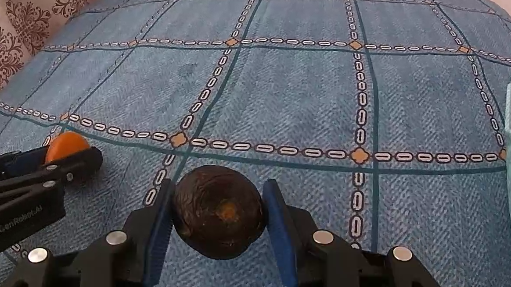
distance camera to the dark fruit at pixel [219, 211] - 10.1 cm
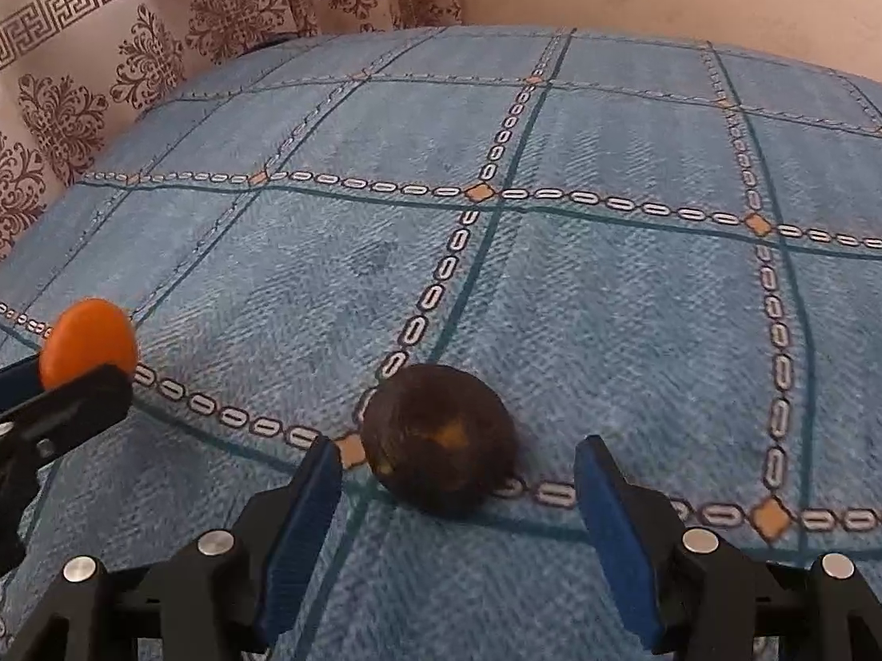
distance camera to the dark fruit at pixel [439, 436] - 12.0 cm
